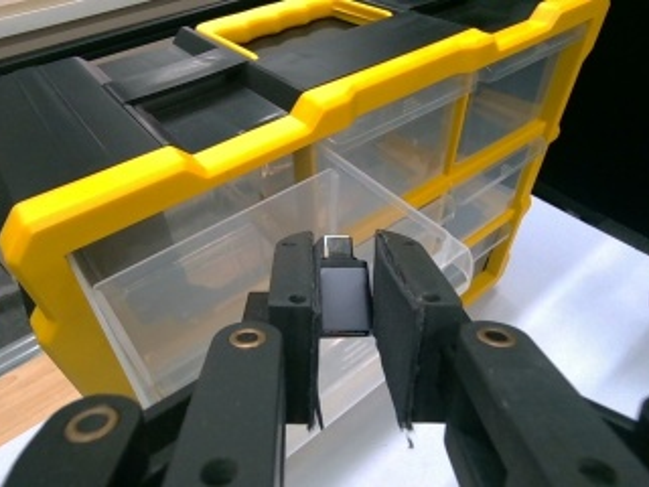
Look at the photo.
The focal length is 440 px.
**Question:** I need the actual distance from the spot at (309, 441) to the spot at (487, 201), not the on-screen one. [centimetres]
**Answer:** Approx. 26.6 centimetres

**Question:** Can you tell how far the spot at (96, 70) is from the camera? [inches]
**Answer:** Approx. 9.3 inches

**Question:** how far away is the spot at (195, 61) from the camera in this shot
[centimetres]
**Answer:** Approx. 23.3 centimetres

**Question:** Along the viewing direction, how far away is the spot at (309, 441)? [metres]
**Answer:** Approx. 0.395 metres

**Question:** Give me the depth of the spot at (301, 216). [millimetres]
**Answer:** Approx. 204 millimetres

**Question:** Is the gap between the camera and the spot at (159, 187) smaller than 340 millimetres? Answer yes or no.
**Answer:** Yes

